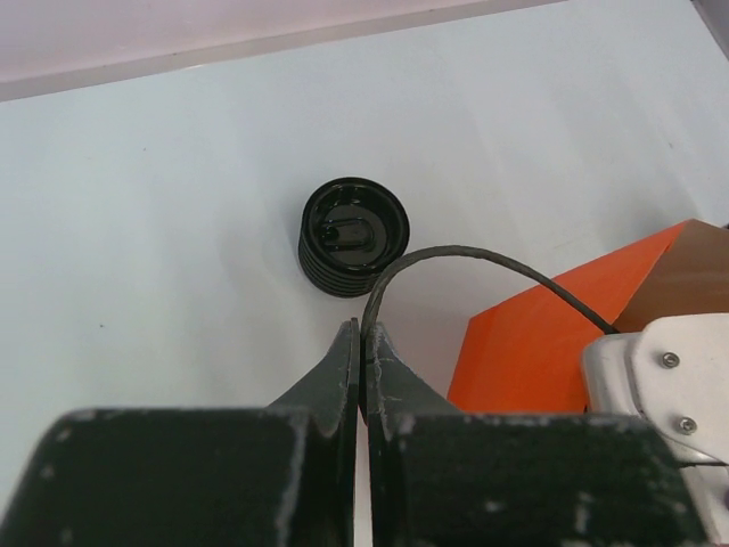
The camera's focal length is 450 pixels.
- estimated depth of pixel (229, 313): 40.2 cm
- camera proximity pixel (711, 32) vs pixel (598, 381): pixel (598, 381)
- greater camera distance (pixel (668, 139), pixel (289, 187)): pixel (668, 139)
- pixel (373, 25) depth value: 52.4 cm
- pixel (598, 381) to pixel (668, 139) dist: 54.2 cm
